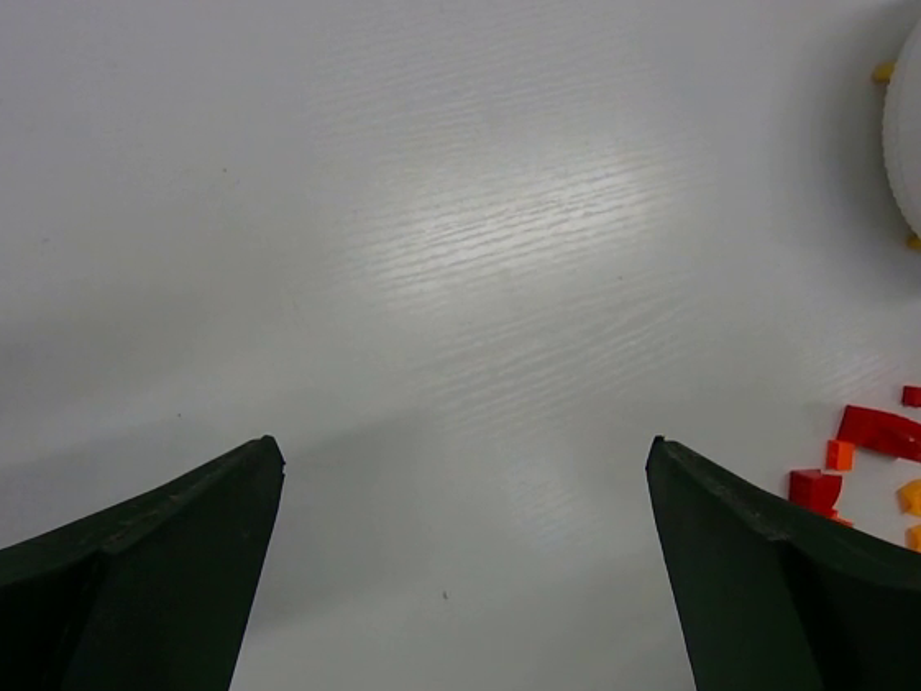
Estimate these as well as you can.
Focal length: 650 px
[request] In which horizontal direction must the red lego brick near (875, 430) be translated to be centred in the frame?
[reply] Left
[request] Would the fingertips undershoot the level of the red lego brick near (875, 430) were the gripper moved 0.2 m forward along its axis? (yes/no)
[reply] No
